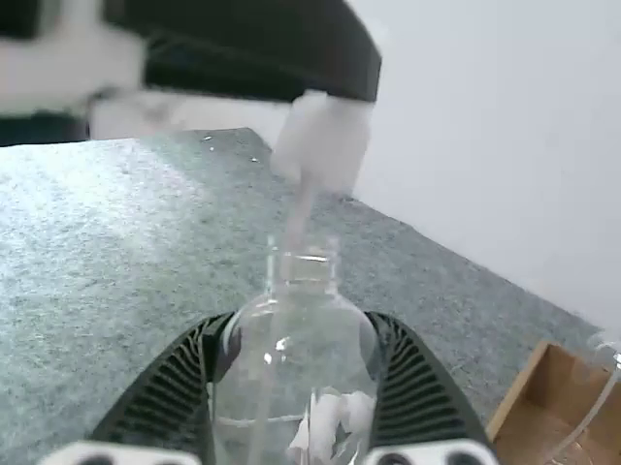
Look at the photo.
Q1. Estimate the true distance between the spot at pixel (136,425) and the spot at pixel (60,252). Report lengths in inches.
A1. 13.8

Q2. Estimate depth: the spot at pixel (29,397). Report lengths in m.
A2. 0.253

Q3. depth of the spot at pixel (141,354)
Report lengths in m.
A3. 0.296

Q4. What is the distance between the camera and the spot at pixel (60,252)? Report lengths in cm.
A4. 37.5

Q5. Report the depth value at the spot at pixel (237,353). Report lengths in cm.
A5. 10.6

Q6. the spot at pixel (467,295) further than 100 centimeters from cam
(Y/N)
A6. N

